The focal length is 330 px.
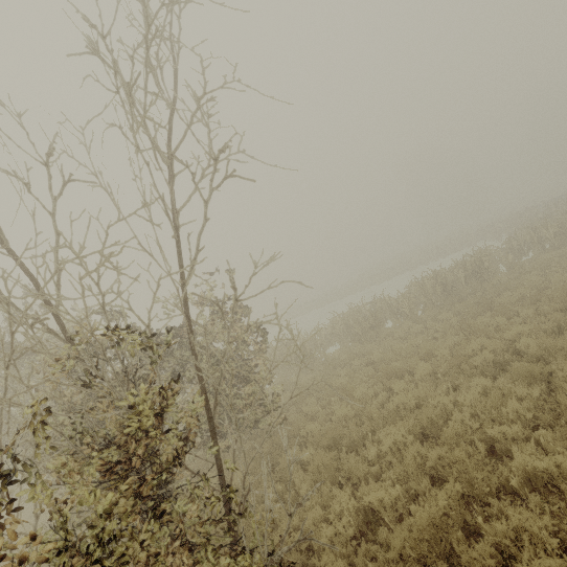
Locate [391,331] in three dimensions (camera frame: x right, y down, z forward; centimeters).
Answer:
(487, 214, 1498)

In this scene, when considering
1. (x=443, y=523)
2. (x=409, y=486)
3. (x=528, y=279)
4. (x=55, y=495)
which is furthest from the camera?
(x=528, y=279)

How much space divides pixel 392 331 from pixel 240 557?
1197 centimetres

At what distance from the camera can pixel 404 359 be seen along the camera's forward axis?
1120 cm

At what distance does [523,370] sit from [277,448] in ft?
19.8

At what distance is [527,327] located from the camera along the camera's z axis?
8.79 metres

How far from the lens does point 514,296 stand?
12243 millimetres

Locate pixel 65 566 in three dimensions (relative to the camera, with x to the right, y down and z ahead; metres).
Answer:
(-1.40, 1.83, 2.20)

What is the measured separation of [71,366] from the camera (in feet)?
11.5

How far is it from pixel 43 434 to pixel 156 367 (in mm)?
1710

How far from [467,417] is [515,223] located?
87.4 feet

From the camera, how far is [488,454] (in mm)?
5890

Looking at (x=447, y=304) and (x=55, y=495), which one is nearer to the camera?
(x=55, y=495)

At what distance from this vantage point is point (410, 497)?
567cm

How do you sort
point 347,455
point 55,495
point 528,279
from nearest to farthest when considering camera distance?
point 347,455 → point 55,495 → point 528,279

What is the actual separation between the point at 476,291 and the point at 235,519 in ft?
49.3

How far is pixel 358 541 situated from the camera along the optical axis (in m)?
5.03

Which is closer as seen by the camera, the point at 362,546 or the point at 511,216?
the point at 362,546

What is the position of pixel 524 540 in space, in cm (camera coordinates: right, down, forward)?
(280, 298, 388)
